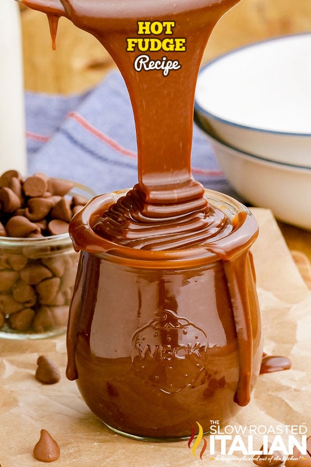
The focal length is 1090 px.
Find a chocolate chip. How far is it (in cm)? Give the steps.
Location: (46, 448)
Opposite edges: (43, 429), (48, 461)
Apparent size = √((48 − 43)² + (461 − 429)²) = 32 px
Real size ≈ 1.1 cm
Distance from the camera = focal length × real size ÷ apparent size = 1090 × 1.1 ÷ 32 = 37.5 cm
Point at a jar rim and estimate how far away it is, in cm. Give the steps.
Location: (163, 256)
Opposite edges: (71, 236), (256, 234)
Apparent size = √((256 − 71)² + (236 − 234)²) = 185 px
Real size ≈ 6.3 cm
Distance from the camera = focal length × real size ÷ apparent size = 1090 × 6.3 ÷ 185 = 37.1 cm
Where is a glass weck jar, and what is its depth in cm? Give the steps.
Location: (164, 326)
Opposite edges: (154, 438), (206, 190)
Apparent size = √((206 − 154)² + (438 − 190)²) = 253 px
Real size ≈ 8.6 cm
Distance from the camera = focal length × real size ÷ apparent size = 1090 × 8.6 ÷ 253 = 37.1 cm
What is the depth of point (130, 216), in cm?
37.8
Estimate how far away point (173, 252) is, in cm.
36.1
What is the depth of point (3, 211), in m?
0.46
